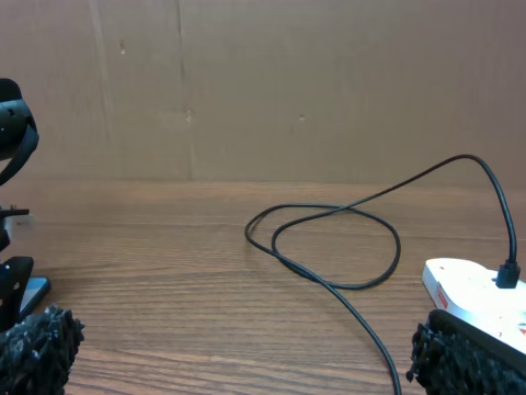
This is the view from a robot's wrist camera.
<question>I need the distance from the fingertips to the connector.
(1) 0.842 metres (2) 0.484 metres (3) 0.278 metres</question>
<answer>3</answer>
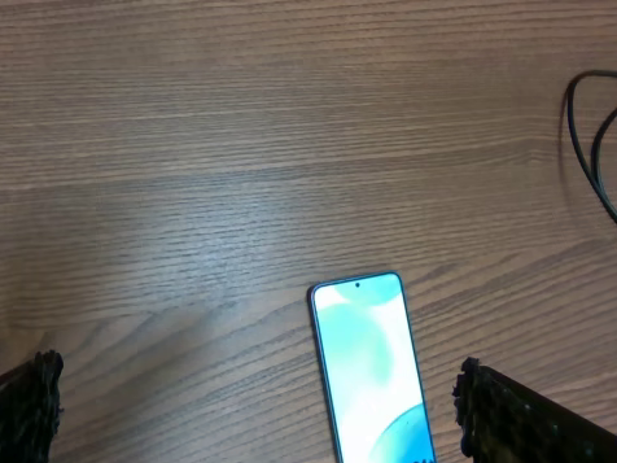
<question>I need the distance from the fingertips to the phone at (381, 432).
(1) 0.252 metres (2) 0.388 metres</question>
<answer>1</answer>
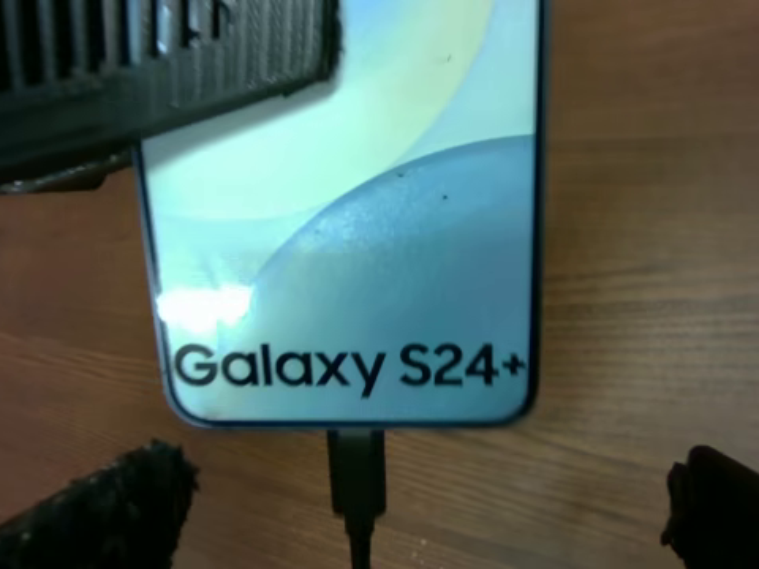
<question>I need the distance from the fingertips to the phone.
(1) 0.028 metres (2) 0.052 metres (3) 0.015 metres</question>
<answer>2</answer>
